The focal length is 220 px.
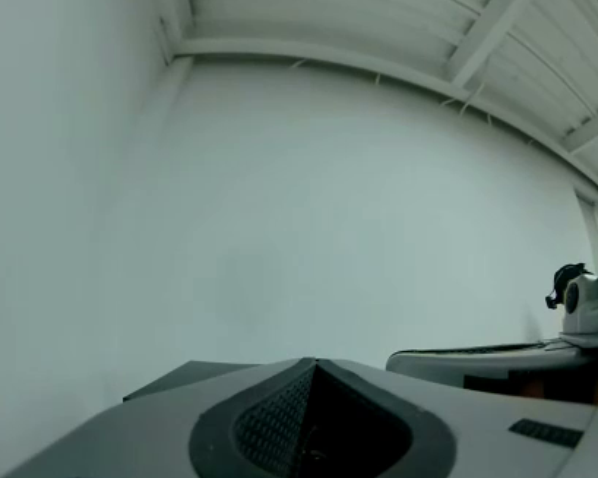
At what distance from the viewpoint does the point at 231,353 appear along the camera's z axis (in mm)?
663

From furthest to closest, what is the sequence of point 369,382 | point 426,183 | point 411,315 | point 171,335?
point 426,183 > point 411,315 > point 171,335 > point 369,382

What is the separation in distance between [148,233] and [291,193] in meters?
0.544

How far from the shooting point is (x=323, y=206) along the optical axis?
83.8 cm

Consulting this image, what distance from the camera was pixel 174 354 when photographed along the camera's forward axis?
0.628 m

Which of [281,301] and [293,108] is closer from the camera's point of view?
[281,301]

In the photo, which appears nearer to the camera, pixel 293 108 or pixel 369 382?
pixel 369 382

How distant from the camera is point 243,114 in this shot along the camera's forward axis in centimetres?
90.1

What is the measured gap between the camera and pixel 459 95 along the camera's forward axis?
3.415 ft

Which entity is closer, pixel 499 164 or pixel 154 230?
pixel 154 230

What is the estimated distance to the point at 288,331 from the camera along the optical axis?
2.329 ft

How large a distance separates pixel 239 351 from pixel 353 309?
0.423 meters

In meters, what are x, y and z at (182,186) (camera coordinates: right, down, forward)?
(-0.439, -0.200, 0.774)

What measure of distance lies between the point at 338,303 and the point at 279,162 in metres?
0.588

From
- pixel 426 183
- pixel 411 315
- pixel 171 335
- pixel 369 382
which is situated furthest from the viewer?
pixel 426 183

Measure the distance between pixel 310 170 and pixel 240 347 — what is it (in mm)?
710

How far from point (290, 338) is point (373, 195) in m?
0.644

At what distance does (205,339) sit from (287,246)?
1.396ft

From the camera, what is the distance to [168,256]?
0.704 meters

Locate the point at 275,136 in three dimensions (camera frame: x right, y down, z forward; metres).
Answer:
(-0.101, -0.435, 0.893)

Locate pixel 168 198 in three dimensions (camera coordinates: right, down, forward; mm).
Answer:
(-480, -154, 752)

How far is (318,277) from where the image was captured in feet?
2.520

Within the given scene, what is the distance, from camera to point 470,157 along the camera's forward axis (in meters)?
0.989
